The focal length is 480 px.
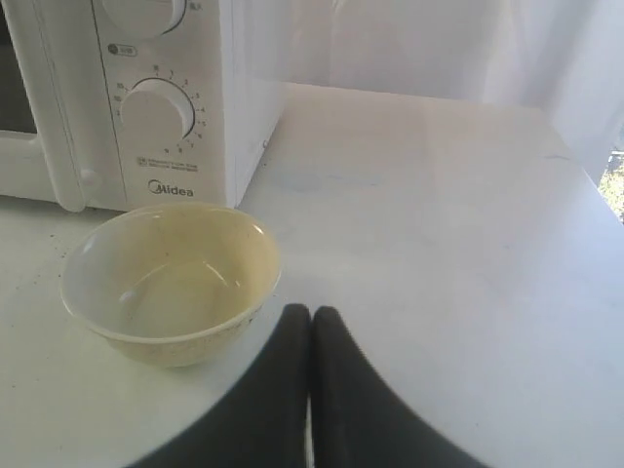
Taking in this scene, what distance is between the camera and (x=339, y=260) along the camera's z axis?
38.7 centimetres

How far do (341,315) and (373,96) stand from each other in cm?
44.4

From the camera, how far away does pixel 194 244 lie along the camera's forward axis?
0.355 metres

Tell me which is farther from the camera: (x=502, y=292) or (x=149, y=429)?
(x=502, y=292)

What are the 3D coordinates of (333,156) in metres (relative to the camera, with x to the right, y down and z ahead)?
(0.026, -0.063, 0.541)

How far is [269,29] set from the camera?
0.467 metres

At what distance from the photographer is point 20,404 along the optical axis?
273mm

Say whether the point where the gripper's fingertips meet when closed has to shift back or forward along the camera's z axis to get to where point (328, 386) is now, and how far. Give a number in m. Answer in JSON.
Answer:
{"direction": "back", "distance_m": 0.039}

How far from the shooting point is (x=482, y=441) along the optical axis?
0.865 feet

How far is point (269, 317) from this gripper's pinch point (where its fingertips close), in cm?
21.9

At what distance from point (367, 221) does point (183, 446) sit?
1.251 feet

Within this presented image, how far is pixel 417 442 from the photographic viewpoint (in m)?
0.065

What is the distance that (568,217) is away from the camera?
1.476 feet

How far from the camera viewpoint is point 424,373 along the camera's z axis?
299mm

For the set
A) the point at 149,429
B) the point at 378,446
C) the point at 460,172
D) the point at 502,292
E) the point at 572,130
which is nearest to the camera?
the point at 378,446

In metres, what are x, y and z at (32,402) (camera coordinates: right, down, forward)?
(-0.157, 0.108, 0.275)

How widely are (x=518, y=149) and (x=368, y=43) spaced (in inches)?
10.69

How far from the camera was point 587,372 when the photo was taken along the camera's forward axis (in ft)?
0.995

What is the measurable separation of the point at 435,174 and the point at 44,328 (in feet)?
1.257

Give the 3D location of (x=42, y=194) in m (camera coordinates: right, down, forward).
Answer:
(-0.217, -0.014, 0.392)

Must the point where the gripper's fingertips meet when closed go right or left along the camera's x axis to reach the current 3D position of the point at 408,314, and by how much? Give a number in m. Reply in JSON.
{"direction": "right", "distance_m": 0.069}

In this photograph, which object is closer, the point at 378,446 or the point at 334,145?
the point at 378,446

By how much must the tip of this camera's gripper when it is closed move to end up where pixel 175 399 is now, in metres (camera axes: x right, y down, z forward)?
(-0.077, 0.076, 0.158)

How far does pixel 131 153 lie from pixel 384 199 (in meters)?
0.235

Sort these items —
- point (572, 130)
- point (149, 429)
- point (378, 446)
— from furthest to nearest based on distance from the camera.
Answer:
point (572, 130), point (149, 429), point (378, 446)

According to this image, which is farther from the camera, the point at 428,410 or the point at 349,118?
the point at 349,118

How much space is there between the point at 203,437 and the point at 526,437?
0.260 meters
